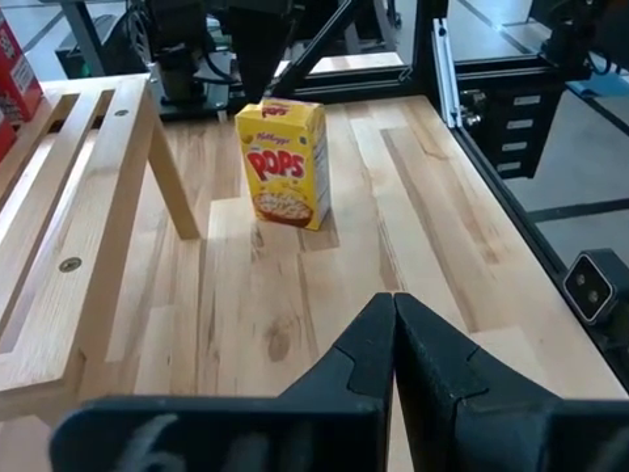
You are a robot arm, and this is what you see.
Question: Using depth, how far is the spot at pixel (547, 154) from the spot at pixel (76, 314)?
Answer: The estimated distance from the spot at pixel (76, 314) to the spot at pixel (547, 154) is 222.2 centimeters.

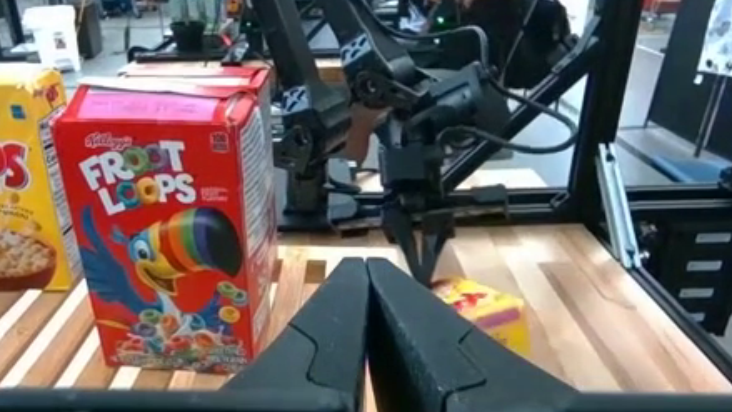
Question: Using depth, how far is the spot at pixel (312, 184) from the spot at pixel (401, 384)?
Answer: The estimated distance from the spot at pixel (401, 384) to the spot at pixel (312, 184) is 61.9 centimeters.

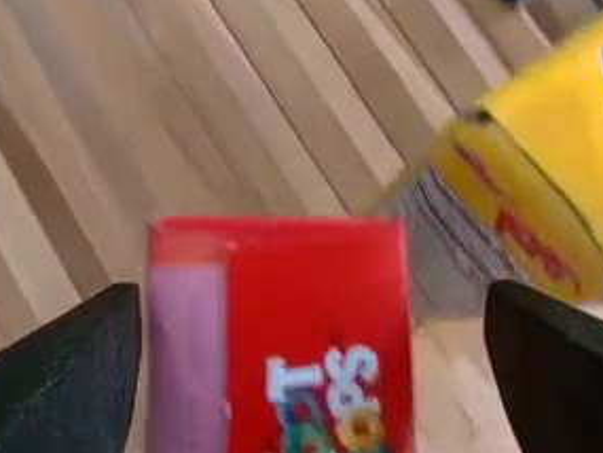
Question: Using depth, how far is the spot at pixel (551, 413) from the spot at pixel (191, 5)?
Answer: The estimated distance from the spot at pixel (191, 5) to the spot at pixel (551, 413) is 20.1 centimeters.

